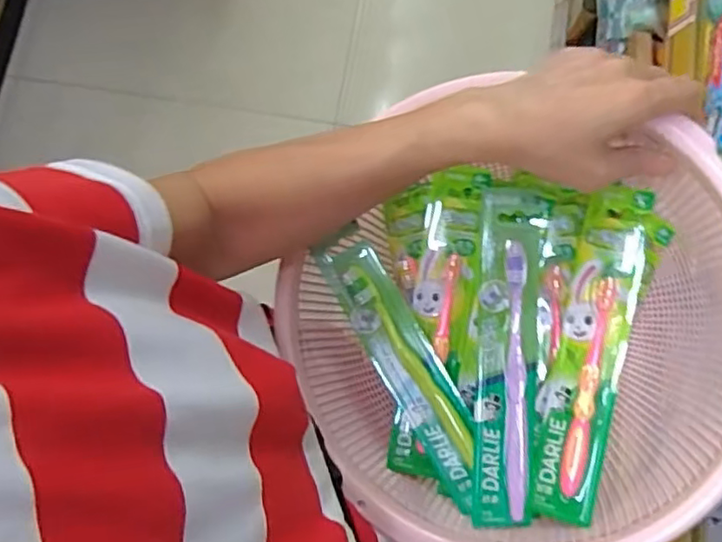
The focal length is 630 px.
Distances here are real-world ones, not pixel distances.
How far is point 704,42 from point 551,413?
0.52 metres

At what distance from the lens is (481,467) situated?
1.394 feet

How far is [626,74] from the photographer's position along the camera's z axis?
35.8 centimetres

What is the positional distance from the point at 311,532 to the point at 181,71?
184.5 centimetres

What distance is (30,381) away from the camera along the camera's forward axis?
22.4cm

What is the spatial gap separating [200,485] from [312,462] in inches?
4.44

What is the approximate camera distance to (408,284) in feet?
1.56

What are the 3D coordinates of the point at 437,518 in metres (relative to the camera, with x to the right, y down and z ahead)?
(0.052, 0.169, 0.427)

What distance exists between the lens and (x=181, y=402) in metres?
0.27

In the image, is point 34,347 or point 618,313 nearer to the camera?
point 34,347

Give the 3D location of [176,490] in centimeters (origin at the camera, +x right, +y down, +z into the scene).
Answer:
(-7.3, 8.7, 24.7)

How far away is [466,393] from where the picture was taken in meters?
0.46

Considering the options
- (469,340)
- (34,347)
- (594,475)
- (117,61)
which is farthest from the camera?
(117,61)

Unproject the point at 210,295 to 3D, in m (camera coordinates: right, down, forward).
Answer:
(-0.089, 0.015, 0.368)

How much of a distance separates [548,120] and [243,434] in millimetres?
234

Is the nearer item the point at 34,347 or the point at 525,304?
the point at 34,347

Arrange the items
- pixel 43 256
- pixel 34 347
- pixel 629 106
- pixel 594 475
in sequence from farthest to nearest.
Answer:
1. pixel 594 475
2. pixel 629 106
3. pixel 43 256
4. pixel 34 347

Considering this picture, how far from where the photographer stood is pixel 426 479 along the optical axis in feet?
1.54

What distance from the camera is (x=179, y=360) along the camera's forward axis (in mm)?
286

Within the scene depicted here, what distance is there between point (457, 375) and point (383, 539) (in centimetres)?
12.3

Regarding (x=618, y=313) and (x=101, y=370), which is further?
(x=618, y=313)

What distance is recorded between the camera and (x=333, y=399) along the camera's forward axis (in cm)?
47.1

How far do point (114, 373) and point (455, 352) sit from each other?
10.36 inches
